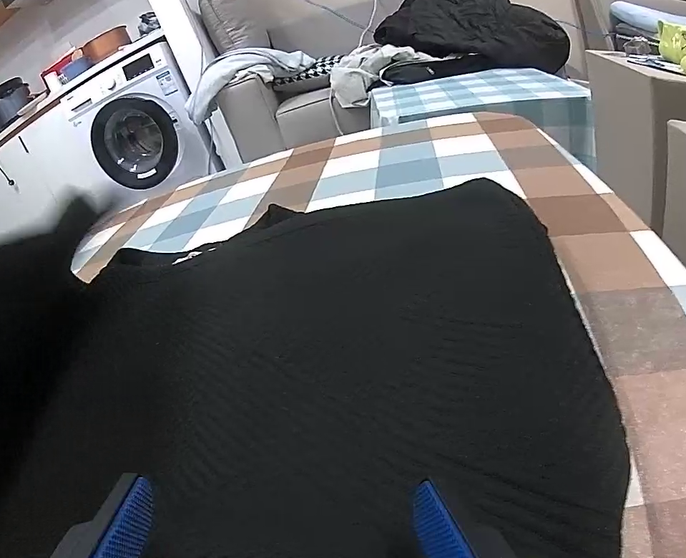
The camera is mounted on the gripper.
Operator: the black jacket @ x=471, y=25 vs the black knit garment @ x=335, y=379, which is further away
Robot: The black jacket.
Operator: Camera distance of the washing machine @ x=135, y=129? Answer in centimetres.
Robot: 229.3 centimetres.
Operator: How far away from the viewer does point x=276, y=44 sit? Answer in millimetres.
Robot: 2573 millimetres.
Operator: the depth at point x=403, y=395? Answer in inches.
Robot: 7.9 inches.
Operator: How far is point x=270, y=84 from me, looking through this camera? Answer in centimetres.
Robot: 201.0 centimetres.
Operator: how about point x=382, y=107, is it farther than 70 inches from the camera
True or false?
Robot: False.
